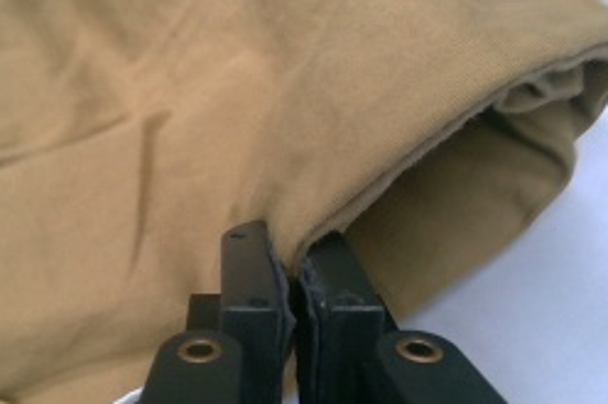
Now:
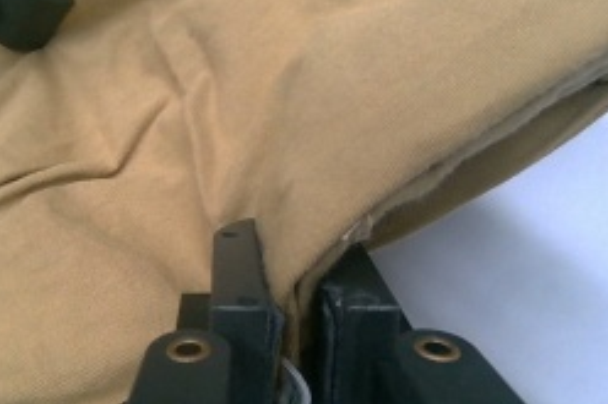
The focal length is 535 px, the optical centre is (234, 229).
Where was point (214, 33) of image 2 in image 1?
out of view
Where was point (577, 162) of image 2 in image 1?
out of view
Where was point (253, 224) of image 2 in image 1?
moved
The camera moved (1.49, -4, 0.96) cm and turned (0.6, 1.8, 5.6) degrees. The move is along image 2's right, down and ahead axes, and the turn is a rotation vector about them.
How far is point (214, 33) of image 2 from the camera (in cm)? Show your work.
Match in image 1: out of view, so can't triangulate
Estimated depth ≈ 12.9 cm
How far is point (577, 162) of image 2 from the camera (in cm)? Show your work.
Match in image 1: out of view, so can't triangulate
Estimated depth ≈ 15.2 cm
